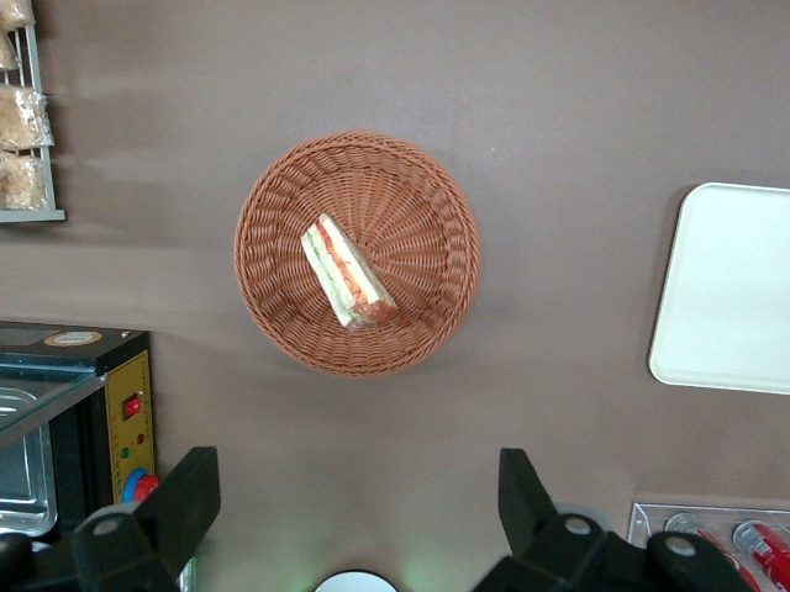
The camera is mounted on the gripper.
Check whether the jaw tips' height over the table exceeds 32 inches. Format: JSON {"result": false}
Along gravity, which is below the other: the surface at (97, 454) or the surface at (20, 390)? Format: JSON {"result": "surface at (97, 454)"}
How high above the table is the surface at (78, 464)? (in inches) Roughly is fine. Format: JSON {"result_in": 6}
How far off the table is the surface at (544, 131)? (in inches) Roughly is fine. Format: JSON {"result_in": 0}
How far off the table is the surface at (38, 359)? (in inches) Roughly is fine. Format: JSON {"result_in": 5}
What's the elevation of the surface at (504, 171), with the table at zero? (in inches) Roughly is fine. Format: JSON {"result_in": 0}
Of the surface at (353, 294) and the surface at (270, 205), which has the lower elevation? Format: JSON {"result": "surface at (270, 205)"}
